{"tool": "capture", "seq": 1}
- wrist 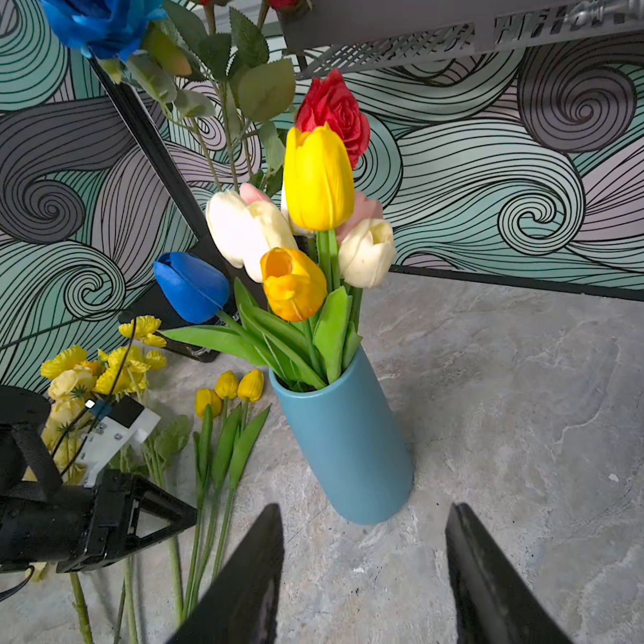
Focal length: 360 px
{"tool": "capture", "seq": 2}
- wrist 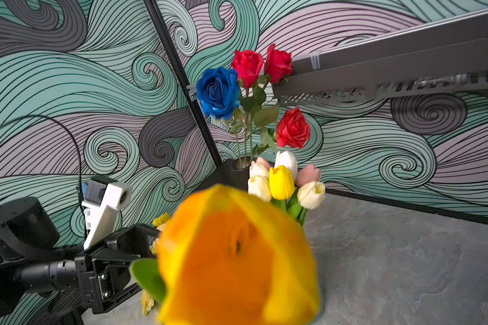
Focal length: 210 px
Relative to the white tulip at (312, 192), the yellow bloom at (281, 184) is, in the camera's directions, 0.037 m left, 0.009 m up and 0.010 m forward.
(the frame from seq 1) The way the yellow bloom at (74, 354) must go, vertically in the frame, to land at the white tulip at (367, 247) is up.
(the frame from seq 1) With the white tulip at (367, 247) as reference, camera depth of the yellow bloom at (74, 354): farther.
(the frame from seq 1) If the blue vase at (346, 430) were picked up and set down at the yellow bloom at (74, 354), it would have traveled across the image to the left.
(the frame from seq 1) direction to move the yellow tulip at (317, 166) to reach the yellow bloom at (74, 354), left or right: left
